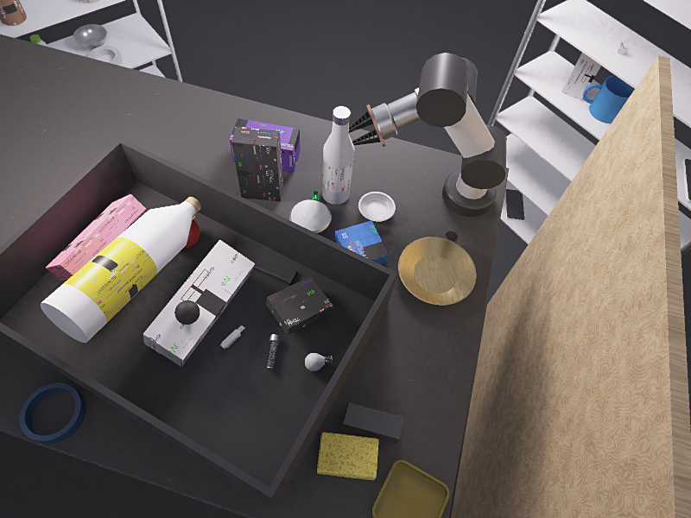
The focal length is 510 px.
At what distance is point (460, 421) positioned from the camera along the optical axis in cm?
87.5

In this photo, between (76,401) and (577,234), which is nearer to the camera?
(76,401)

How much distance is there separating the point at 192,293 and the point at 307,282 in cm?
20.5

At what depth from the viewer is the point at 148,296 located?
0.955 m

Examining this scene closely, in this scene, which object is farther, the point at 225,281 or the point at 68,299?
the point at 225,281

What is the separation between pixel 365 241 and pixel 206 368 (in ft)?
1.255

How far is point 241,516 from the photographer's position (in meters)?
1.356

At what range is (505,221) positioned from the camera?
190.5 cm

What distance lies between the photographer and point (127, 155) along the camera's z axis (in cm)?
101.8

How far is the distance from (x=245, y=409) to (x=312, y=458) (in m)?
0.137

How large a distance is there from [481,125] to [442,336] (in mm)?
394

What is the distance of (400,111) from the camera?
1000 mm

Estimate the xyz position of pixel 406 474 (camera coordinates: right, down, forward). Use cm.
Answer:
(9.8, 34.6, 82.4)

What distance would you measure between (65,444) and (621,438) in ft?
2.675

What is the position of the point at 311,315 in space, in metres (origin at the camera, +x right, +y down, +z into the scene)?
(-0.060, 0.100, 0.904)

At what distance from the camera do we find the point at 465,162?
0.983m

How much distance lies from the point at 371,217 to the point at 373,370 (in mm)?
330

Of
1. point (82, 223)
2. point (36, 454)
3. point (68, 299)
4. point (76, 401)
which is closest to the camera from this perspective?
point (68, 299)

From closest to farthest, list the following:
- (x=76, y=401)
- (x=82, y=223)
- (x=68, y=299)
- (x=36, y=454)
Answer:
(x=68, y=299) → (x=76, y=401) → (x=82, y=223) → (x=36, y=454)

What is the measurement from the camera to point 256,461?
82.0 cm

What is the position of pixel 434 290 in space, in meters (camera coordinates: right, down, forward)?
(0.172, 0.061, 0.998)

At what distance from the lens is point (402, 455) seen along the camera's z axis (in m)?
0.841

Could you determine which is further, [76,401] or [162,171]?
[162,171]
